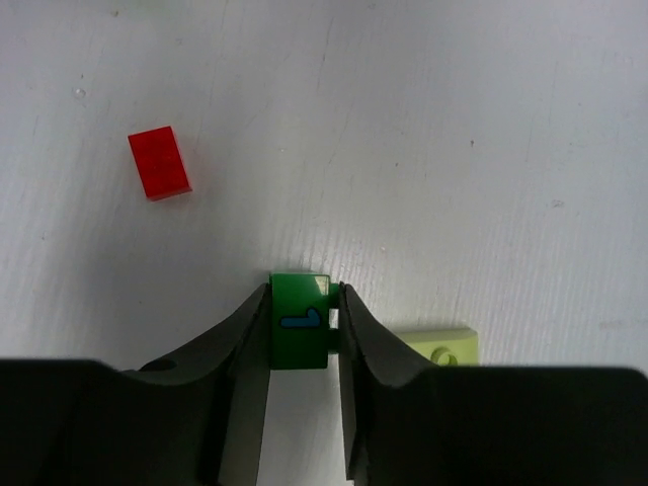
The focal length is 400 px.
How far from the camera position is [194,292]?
15.3 cm

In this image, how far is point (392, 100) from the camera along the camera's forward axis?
0.17 m

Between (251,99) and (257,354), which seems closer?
(257,354)

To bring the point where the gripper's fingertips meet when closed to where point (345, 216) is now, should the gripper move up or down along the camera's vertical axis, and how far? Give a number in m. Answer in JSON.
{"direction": "up", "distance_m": 0.030}

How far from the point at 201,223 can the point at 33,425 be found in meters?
0.13

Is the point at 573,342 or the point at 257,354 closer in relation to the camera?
the point at 257,354

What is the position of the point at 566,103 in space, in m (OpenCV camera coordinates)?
(0.116, -0.070, 0.188)

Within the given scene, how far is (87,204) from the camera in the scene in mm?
146

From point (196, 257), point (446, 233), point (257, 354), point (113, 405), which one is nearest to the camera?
point (113, 405)

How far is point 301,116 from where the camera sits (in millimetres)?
163

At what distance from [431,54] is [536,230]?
3.67 inches

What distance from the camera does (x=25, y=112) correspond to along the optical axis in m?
0.14

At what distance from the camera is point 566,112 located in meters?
0.19

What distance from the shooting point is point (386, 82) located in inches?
6.70

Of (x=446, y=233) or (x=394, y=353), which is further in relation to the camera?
(x=446, y=233)

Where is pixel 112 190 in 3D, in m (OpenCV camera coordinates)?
(-0.079, -0.022, 0.148)

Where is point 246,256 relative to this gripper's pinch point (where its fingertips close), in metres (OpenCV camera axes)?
(-0.024, -0.014, 0.008)

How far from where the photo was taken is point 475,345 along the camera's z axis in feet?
0.54

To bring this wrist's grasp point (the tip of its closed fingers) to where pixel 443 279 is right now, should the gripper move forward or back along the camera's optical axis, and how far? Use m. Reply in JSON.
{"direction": "forward", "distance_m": 0.024}

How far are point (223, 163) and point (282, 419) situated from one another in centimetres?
10.5

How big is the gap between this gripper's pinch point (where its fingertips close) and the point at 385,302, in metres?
0.04

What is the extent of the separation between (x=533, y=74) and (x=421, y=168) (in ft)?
0.24

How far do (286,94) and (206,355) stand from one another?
117 millimetres

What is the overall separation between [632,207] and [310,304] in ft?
0.57

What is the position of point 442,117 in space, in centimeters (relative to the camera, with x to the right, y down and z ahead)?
(5.3, -5.8, 17.5)

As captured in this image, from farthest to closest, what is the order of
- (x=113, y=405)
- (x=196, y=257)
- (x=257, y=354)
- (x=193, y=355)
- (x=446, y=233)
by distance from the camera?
(x=446, y=233), (x=196, y=257), (x=257, y=354), (x=193, y=355), (x=113, y=405)

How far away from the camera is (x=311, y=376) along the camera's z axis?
161 mm
